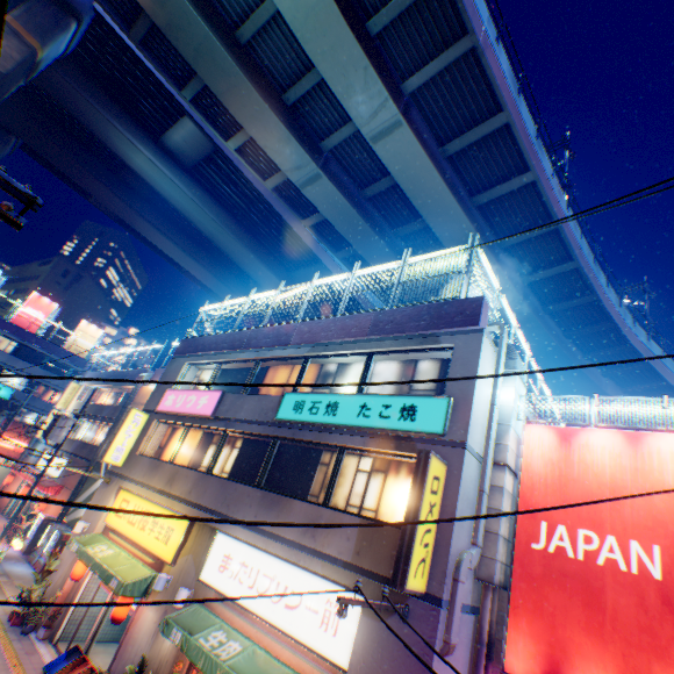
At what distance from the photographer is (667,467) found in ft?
23.0

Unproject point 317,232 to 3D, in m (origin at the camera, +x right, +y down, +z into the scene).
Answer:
(-1.38, -7.55, 27.63)

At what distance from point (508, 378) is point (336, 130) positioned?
16.7 m

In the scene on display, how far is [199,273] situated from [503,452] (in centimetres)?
3433

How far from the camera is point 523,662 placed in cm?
663

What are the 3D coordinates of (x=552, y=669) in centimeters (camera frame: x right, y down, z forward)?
(386, 597, 637)

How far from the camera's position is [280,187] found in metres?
25.1

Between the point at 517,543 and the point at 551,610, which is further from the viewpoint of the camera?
the point at 517,543

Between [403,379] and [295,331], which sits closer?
[403,379]

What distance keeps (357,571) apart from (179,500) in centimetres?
767

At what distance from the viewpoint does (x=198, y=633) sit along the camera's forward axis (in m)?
8.57

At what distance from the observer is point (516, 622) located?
7.01 metres

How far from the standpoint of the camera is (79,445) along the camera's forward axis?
27562 mm

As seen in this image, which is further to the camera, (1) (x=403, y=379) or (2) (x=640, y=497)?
(1) (x=403, y=379)

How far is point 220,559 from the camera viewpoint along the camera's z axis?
10.3 m

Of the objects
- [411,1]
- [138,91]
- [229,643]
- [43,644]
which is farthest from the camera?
[138,91]

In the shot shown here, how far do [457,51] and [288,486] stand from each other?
17.9m

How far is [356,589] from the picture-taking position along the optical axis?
573 cm

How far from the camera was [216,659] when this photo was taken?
7.75 m

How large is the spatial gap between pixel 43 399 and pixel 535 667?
52012mm

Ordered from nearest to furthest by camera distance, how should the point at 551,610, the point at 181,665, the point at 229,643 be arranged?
the point at 551,610
the point at 229,643
the point at 181,665

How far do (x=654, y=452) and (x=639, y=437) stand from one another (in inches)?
14.6

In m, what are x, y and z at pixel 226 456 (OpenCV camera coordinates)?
(-4.06, 4.41, 13.54)
